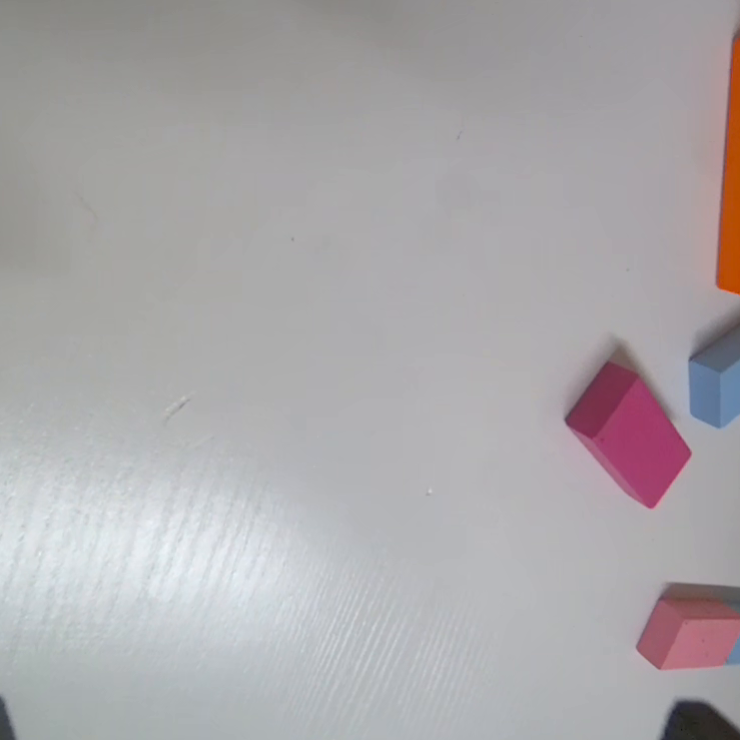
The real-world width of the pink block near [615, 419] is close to 31 millimeters.
